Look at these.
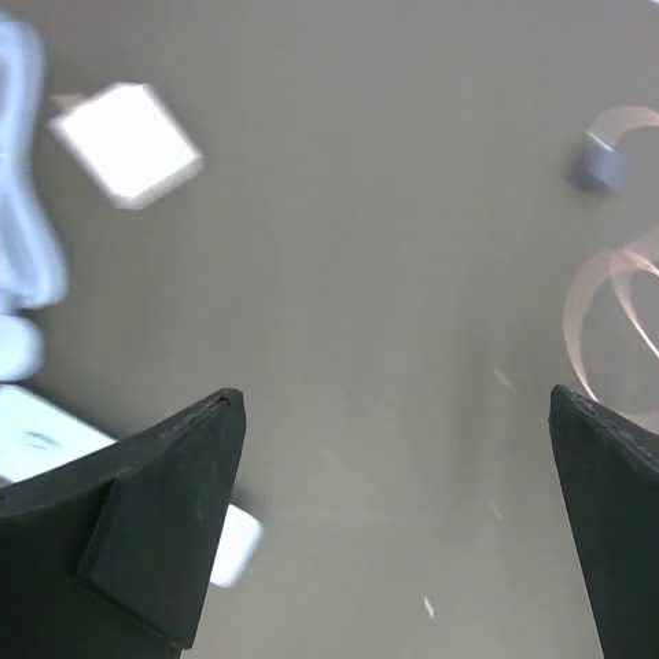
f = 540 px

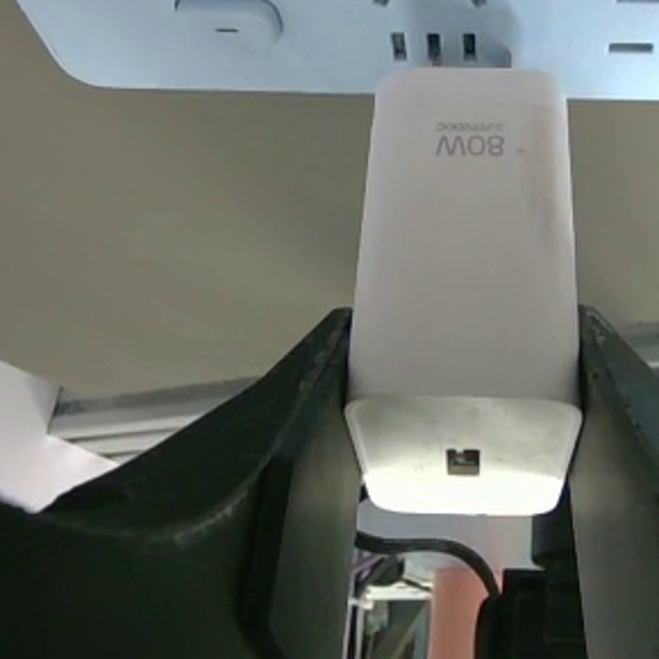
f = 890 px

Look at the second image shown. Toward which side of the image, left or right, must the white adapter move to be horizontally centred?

left

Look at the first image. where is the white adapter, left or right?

left

